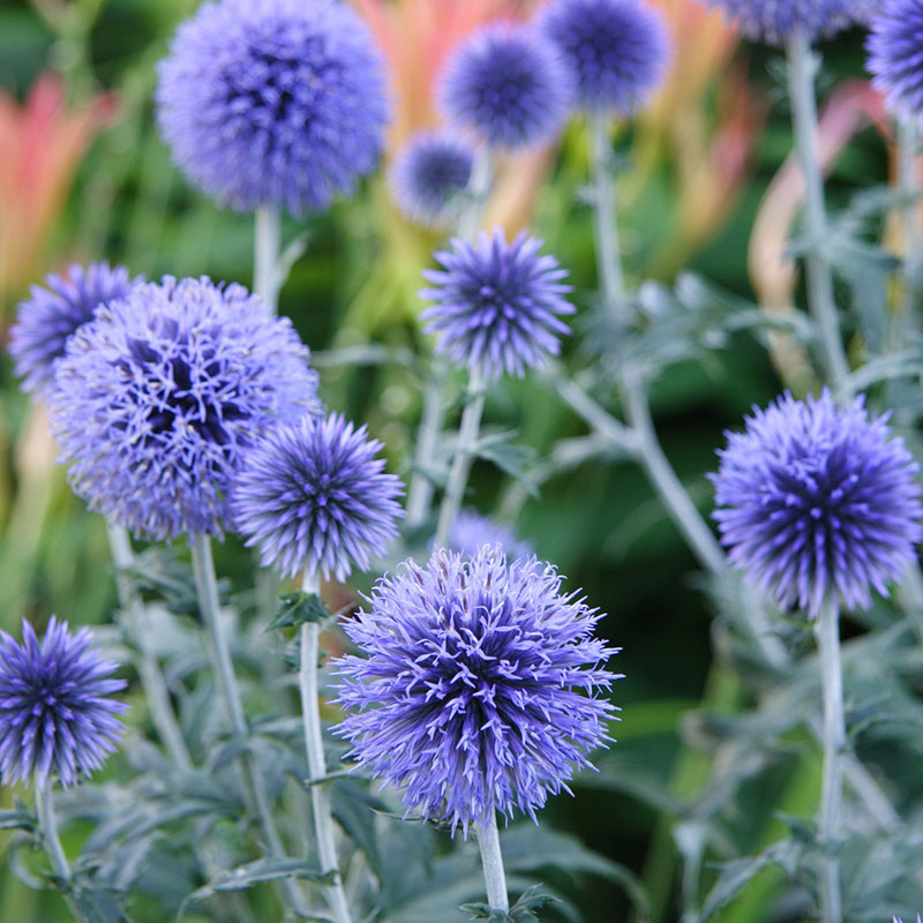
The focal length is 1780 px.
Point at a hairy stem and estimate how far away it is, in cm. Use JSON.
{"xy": [815, 207], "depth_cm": 36.2}
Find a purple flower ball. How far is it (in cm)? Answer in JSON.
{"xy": [475, 687], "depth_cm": 24.1}
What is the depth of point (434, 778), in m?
0.240
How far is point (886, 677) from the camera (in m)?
0.358
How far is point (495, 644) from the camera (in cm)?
24.2
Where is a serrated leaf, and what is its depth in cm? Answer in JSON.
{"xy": [299, 610], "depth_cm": 26.0}
